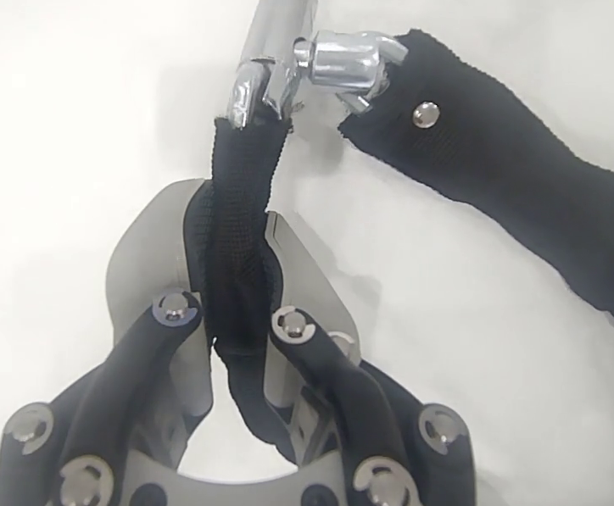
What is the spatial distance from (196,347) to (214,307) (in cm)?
2.6

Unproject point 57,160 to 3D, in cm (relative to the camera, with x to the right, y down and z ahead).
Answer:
(-10.3, -3.8, 15.1)

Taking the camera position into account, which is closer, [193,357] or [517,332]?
[193,357]

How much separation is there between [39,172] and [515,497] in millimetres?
238

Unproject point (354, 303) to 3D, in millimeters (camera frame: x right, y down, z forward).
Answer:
(18, 19, 162)

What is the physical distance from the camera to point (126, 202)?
0.155 metres

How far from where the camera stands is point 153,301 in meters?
0.090

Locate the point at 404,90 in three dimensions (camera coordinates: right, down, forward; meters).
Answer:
(0.027, -0.045, 0.115)

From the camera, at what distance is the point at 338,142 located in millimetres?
143

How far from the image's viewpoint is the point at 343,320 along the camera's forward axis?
0.101 metres

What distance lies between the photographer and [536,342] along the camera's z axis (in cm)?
15.9

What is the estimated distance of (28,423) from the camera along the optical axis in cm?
6.7

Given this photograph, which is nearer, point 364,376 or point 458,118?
point 364,376

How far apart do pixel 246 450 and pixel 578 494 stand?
13.5cm

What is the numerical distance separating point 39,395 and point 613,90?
0.269 meters

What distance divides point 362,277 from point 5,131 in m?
0.158

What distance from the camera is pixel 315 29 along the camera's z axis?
13.1cm

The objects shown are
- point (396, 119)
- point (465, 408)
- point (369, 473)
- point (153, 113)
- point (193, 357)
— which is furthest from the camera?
point (465, 408)

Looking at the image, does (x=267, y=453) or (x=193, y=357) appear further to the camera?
(x=267, y=453)

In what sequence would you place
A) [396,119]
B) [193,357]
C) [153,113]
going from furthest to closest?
[153,113] > [396,119] > [193,357]

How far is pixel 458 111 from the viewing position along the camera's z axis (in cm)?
11.9

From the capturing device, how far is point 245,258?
111 mm

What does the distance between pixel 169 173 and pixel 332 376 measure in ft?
0.343
